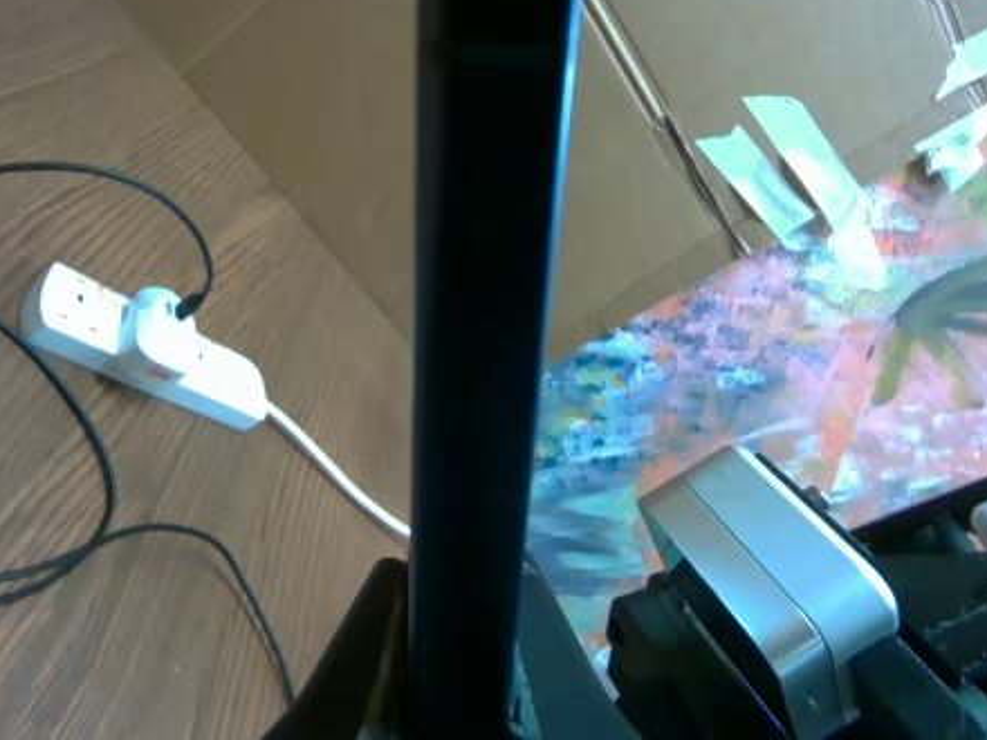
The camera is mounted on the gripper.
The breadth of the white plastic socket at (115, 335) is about 7.3 cm.
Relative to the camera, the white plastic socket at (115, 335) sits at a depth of 50.9 cm.
